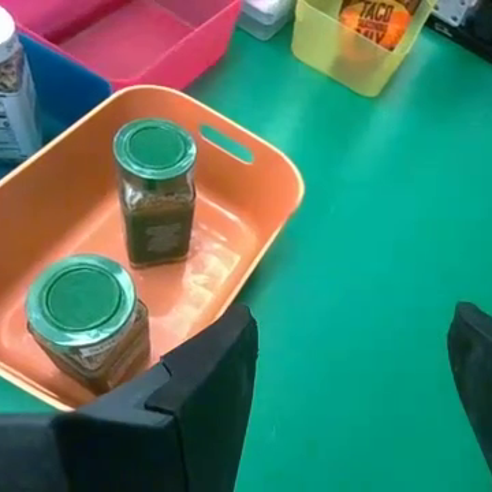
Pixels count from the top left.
<question>If the robot turns its camera a little to the left, does the orange tray seen at (43, 217) move toward the middle of the view?
1. no
2. yes</question>
<answer>2</answer>
<question>Panning which way, left or right, would be a mistake if you want the orange tray seen at (43, 217) centred in the shot?
1. right
2. left</question>
<answer>1</answer>
